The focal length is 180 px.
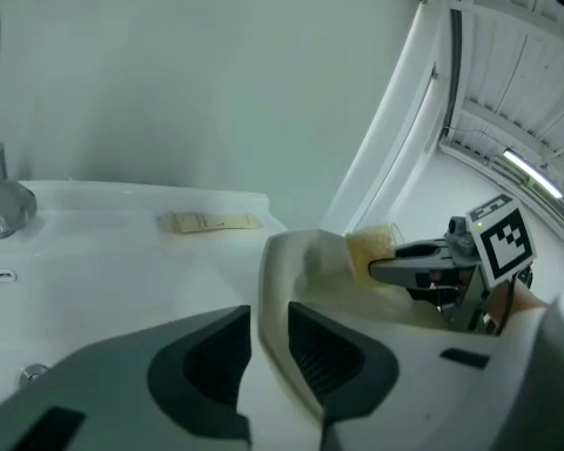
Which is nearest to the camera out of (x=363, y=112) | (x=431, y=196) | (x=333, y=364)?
(x=333, y=364)

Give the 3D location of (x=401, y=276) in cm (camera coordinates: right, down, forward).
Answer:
(13.8, 6.0, 18.2)

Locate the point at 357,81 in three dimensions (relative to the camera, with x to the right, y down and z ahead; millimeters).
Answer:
(357, -653, 641)

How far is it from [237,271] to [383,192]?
6.585 ft

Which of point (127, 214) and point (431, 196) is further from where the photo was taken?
point (431, 196)

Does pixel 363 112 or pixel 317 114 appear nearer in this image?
pixel 317 114

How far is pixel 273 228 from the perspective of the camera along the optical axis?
16.61 inches

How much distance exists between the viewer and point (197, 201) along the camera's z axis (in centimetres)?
32.4

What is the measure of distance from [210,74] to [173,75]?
8.7 centimetres

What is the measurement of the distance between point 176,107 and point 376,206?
2.05m

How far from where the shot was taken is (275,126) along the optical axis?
0.52 metres

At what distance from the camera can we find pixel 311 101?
1.813 feet

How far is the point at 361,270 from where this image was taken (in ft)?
0.76

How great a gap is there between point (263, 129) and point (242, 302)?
1.584 feet

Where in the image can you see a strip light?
[530, 172]

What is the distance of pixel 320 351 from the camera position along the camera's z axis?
7.2 centimetres

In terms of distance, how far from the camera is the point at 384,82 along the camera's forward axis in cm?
78.7

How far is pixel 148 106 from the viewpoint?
26.3cm
